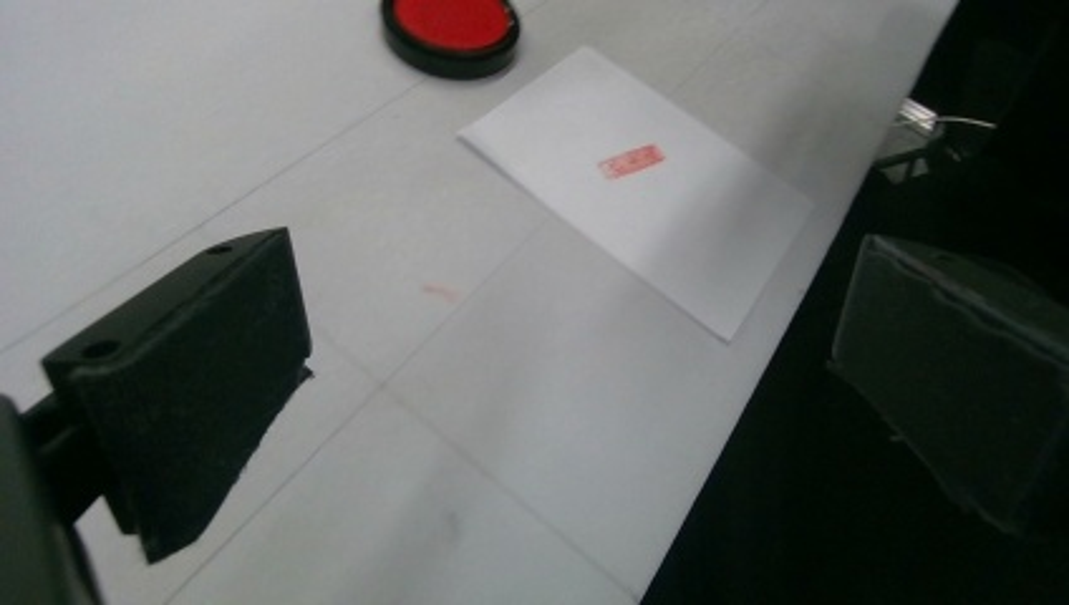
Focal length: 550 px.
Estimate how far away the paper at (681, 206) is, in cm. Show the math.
Real size ≈ 14.6 cm
Edge pixels: (525, 89), (769, 272)
Size in the image = √((769 - 525)² + (272 - 89)²) = 305 px
Distance = focal length · real size / size in the image = 550 · 14.6 / 305 = 26.3 cm
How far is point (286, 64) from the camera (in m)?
0.25
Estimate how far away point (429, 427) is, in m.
0.18
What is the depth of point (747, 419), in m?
0.21
